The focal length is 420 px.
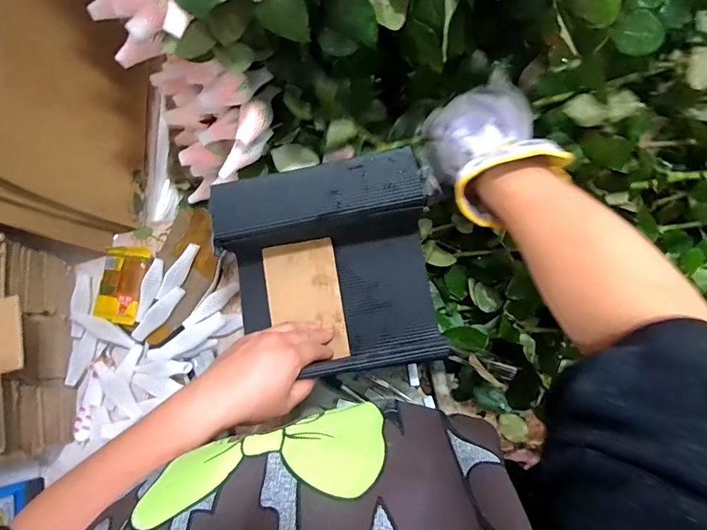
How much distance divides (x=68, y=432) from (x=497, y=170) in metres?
0.628

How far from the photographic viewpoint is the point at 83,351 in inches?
23.39

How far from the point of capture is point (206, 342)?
56.9 cm

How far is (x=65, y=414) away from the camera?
22.20 inches

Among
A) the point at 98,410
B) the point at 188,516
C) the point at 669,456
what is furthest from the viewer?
the point at 98,410

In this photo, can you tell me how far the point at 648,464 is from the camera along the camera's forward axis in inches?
7.65

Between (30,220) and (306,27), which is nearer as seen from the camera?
(306,27)

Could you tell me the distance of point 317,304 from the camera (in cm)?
46.9

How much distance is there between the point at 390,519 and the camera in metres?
0.203

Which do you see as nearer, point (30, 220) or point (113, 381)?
point (30, 220)

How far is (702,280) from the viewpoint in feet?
1.521

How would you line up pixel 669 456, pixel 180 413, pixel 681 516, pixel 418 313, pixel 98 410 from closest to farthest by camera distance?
1. pixel 681 516
2. pixel 669 456
3. pixel 180 413
4. pixel 418 313
5. pixel 98 410

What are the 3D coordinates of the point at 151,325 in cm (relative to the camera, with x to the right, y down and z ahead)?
(-28.2, 8.4, 59.0)

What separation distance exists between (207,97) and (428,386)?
441 mm

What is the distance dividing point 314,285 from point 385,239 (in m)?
0.100

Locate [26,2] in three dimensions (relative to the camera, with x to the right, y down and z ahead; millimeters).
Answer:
(-413, -332, 536)

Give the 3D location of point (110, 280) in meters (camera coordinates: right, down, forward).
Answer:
(-0.349, 0.023, 0.606)

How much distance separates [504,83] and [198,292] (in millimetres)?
469

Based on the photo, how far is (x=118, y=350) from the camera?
1.952 feet

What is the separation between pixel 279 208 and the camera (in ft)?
1.413

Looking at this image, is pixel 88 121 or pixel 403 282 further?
pixel 88 121

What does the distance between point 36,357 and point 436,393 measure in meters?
0.515

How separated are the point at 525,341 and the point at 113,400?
1.776 feet
